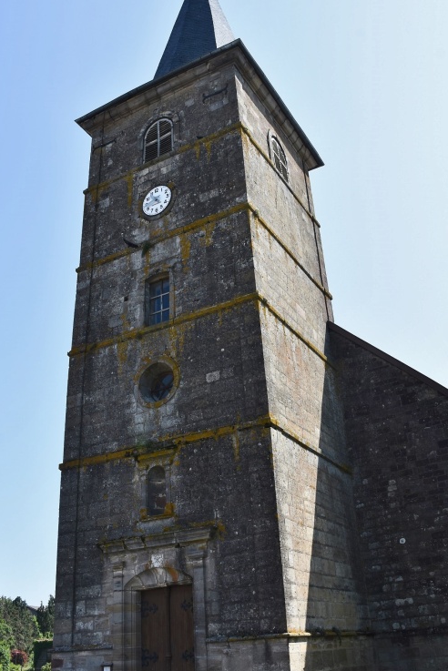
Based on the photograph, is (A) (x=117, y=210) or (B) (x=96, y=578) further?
(A) (x=117, y=210)

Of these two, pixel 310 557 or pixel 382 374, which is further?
pixel 382 374

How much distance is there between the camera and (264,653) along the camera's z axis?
10.3 meters

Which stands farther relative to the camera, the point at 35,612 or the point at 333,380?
the point at 35,612

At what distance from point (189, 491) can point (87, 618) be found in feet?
9.85

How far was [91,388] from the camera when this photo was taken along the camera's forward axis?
14.4m

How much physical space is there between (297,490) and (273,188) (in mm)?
7503

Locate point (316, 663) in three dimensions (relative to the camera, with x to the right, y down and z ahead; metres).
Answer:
(1.50, 5.33, 11.00)

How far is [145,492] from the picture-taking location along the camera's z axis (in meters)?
12.6

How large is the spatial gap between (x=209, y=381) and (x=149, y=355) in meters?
1.74

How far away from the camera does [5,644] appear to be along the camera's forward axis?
1470 inches

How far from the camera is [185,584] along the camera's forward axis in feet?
38.3

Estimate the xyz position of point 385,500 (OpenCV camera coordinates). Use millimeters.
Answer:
(3468, 3532, 14371)

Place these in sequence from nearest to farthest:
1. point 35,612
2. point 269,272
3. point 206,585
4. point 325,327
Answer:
point 206,585, point 269,272, point 325,327, point 35,612

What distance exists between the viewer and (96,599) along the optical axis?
12371 millimetres

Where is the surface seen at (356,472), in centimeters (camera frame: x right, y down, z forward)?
(297, 307, 1499)

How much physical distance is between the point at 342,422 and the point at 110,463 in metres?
5.50

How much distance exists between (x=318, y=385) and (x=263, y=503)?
4.27 metres

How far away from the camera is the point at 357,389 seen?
1573cm

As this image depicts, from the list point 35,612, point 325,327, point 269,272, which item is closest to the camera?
point 269,272

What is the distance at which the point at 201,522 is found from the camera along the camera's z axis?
11.7 metres

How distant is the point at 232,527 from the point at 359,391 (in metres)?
5.65

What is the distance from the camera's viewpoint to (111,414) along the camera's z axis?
1381 centimetres
